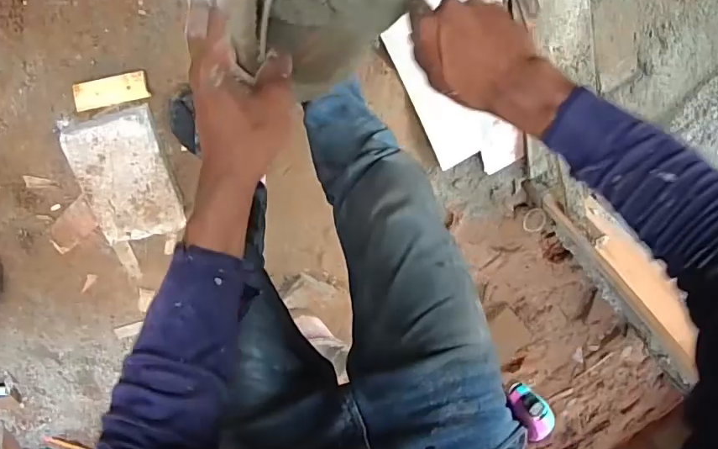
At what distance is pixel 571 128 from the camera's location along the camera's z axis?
0.352 metres

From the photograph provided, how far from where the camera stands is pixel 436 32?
0.397 meters

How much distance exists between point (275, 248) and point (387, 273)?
772 millimetres

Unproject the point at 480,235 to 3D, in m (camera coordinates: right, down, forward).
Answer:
(0.363, 0.040, 1.524)

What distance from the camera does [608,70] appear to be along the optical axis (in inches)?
49.99

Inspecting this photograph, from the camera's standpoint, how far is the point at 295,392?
0.563m

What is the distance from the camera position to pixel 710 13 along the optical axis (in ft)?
4.281

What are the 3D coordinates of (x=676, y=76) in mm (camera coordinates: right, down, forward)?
(1015, -408, 1352)

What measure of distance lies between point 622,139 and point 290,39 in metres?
0.336

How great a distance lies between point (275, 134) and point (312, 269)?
1.003m

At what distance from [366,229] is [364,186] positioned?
0.064 meters

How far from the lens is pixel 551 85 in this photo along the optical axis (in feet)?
1.205

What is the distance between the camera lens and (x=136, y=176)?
1.011 metres

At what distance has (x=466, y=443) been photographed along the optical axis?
495 mm

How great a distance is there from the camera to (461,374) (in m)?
0.529

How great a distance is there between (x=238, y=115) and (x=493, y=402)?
401 mm

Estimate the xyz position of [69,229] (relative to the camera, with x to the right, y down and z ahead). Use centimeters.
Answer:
(-69.0, 3.4, 110.3)
